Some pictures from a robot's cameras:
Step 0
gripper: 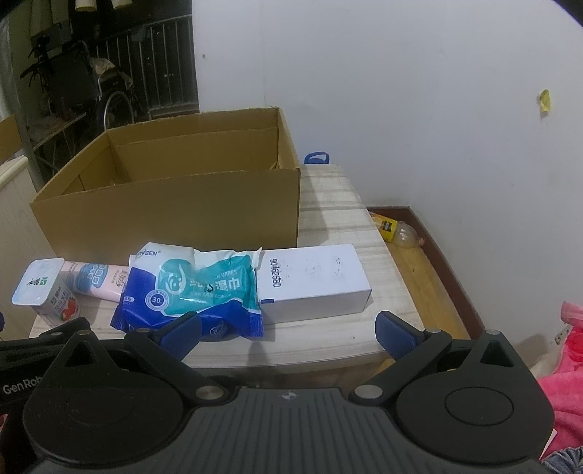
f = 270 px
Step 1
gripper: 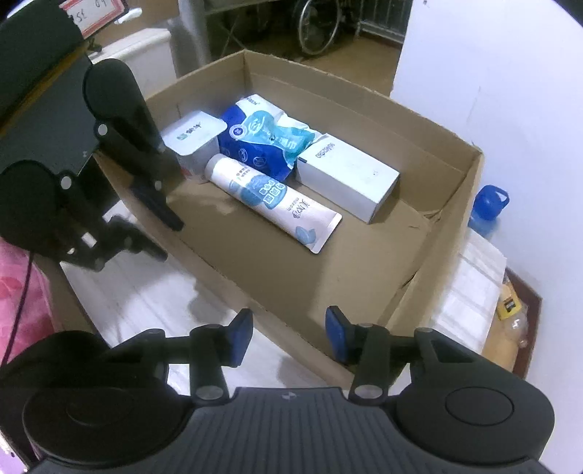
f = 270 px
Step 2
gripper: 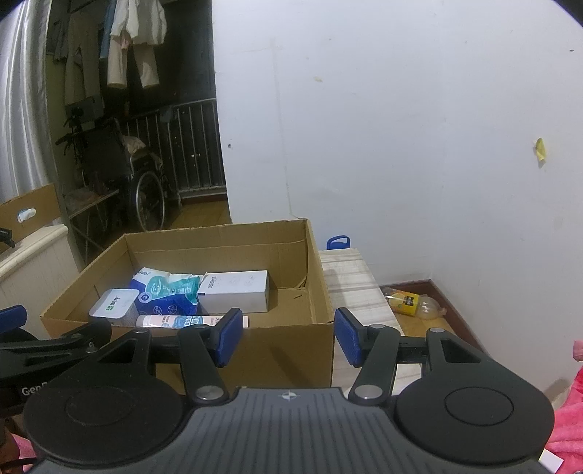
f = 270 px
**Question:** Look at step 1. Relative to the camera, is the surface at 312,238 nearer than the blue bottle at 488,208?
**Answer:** yes

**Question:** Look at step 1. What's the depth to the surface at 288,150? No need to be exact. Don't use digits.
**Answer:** twenty-eight centimetres

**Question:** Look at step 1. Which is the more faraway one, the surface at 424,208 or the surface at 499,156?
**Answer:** the surface at 499,156

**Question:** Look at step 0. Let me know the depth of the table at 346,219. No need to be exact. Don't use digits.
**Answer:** thirty-four centimetres

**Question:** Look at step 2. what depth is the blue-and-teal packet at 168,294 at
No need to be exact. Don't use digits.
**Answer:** thirty-three centimetres

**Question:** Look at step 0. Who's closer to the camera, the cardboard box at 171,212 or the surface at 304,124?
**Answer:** the cardboard box at 171,212

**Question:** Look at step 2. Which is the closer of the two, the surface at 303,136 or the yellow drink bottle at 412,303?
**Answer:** the surface at 303,136

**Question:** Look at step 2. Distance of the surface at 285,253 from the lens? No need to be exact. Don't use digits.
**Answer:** thirty-six centimetres

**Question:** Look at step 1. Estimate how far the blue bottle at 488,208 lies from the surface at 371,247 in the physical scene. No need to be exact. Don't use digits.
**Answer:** forty-four centimetres

